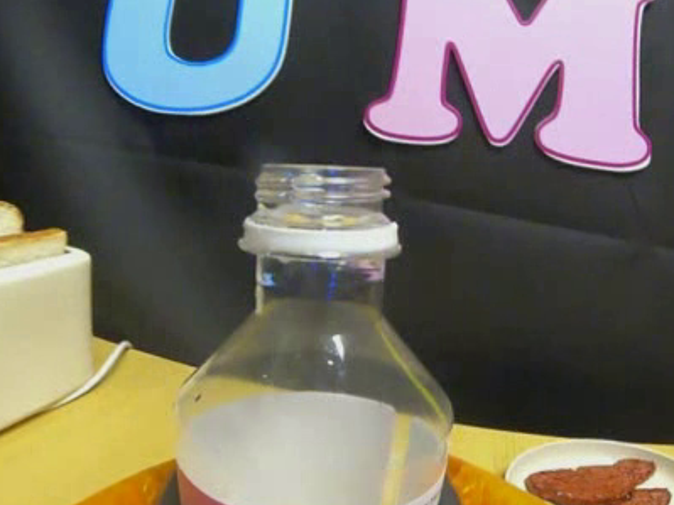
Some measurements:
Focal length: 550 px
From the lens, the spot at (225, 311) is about 27.4 inches away.
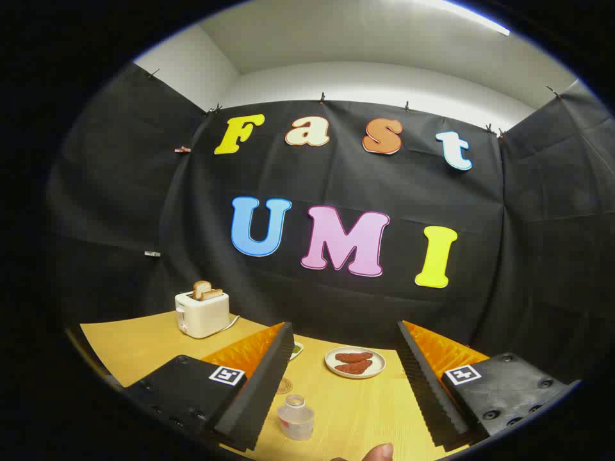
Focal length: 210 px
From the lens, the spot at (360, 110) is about 37.3 inches away.
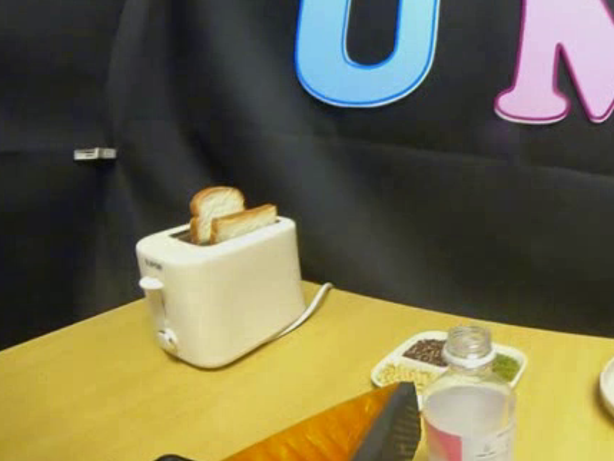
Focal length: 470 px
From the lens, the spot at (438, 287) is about 30.0 inches away.
